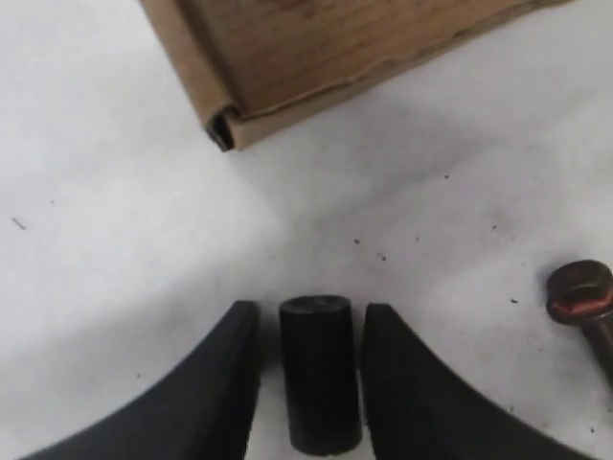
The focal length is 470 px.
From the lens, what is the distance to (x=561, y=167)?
138 mm

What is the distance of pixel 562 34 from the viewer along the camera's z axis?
13.8 centimetres

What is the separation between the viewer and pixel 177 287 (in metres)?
0.127

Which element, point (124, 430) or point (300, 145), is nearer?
point (124, 430)

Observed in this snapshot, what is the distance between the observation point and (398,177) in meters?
0.133

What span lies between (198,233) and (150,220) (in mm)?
13

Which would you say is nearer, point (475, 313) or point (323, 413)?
point (323, 413)

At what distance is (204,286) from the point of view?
12.8 cm

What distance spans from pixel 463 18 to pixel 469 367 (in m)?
0.099

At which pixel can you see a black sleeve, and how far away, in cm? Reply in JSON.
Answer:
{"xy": [321, 379], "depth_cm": 10.5}

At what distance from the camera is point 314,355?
105 millimetres

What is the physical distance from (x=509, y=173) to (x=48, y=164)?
0.126 meters

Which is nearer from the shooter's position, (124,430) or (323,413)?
(124,430)

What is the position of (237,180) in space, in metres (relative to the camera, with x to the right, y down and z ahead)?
(-0.019, -0.008, 0.129)

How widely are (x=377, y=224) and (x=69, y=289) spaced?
84 millimetres

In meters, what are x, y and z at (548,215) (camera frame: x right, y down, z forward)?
(0.070, 0.002, 0.138)

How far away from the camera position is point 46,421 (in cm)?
12.4

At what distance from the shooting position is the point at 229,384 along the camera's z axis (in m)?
0.098
